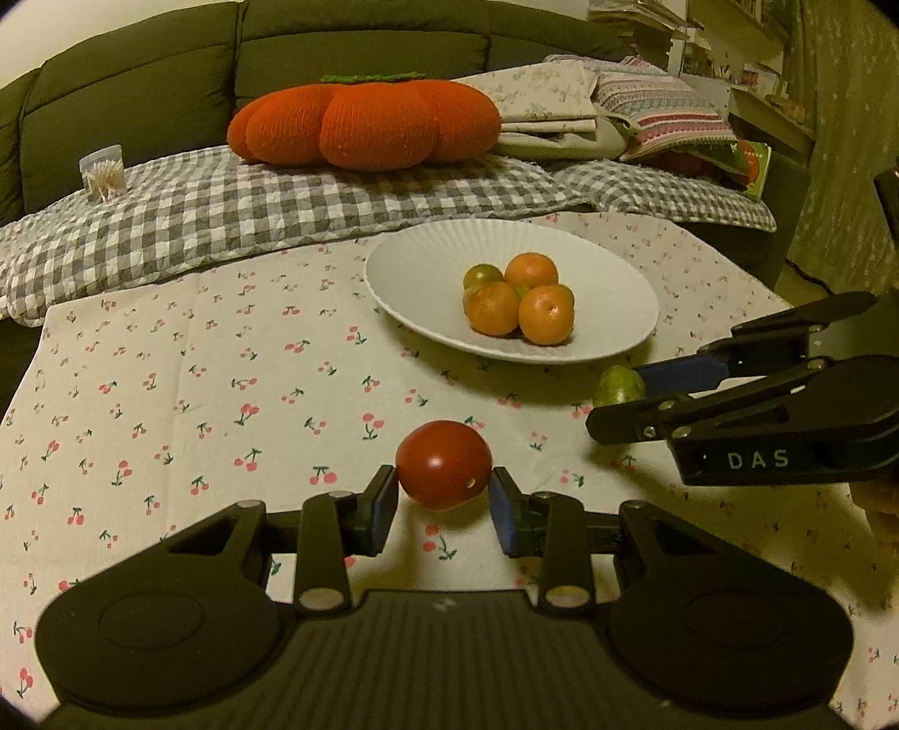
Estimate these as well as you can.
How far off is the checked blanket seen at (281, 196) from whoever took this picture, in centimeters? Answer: 38.2 cm
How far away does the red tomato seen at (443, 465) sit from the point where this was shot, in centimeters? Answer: 14.2 cm
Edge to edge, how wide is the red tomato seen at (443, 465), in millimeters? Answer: 34 mm
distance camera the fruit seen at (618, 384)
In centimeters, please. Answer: 18.8 cm
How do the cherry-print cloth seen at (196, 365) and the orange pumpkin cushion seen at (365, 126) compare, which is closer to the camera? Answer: the cherry-print cloth
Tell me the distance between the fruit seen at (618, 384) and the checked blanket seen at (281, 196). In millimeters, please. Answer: 370 mm
